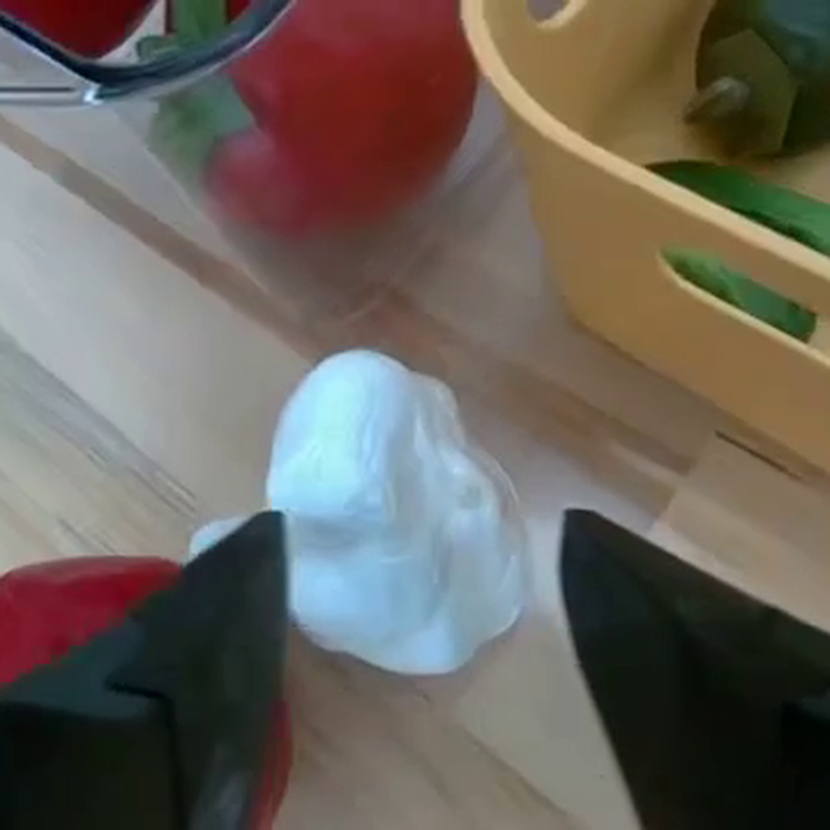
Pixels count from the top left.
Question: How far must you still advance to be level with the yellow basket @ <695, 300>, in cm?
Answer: Approximately 1.9 centimeters.

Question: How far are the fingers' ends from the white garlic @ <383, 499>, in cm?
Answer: Approximately 1.2 centimeters.

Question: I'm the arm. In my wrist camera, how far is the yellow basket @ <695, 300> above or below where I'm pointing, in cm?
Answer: Up: 3.3 centimeters.

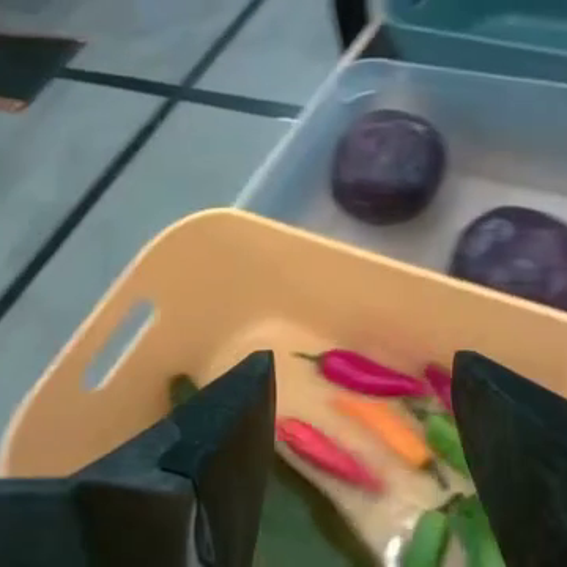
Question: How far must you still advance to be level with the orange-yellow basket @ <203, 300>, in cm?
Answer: Approximately 14.0 centimeters.

